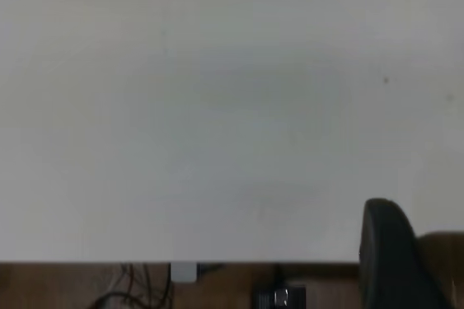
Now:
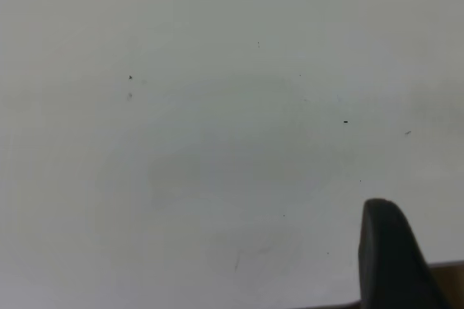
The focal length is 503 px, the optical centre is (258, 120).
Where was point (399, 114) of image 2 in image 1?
[457, 81]
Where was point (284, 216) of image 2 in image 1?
[323, 181]
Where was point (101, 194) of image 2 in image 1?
[139, 143]
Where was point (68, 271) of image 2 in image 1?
[104, 217]
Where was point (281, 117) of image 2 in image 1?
[329, 76]
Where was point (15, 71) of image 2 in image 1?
[54, 5]
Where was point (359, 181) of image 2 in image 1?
[406, 151]
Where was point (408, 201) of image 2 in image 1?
[456, 176]
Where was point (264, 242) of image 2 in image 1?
[301, 206]
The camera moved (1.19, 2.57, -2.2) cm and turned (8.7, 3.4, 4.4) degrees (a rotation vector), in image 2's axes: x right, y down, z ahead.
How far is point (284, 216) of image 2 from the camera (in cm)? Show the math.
Match in image 1: (323, 181)
Lens distortion: small
With the camera's turn undone = (323, 181) rotated by (-8.7, -3.4, -4.4) degrees = (302, 256)
Shift in y = 256 − 216 = 40 px
Pixels from centre = 256 − 120 = 136 px
Depth = (focal length × move down − pixels from centre × move ahead) / shift = (503 × 2.57 − 136 × (-2.2)) / 40 = (1292.71 − (-299.2)) / 40 = 1591.91 / 40 = 39.8 cm
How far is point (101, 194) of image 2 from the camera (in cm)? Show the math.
Match in image 1: (139, 143)
Lens distortion: small
With the camera's turn undone = (139, 143) rotated by (-8.7, -3.4, -4.4) degrees = (109, 232)
Shift in y = 232 − 194 = 38 px
Pixels from centre = 232 − 120 = 112 px
Depth = (focal length × move down − pixels from centre × move ahead) / shift = (503 × 2.57 − 112 × (-2.2)) / 38 = (1292.71 − (-246.4)) / 38 = 1539.11 / 38 = 40.5 cm
